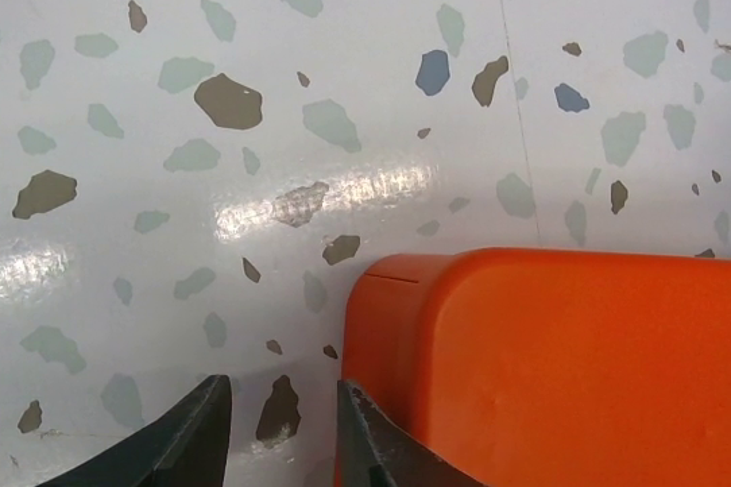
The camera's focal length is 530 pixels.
Do we move right or left to line up with the orange compartment box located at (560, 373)?
A) right B) left
A)

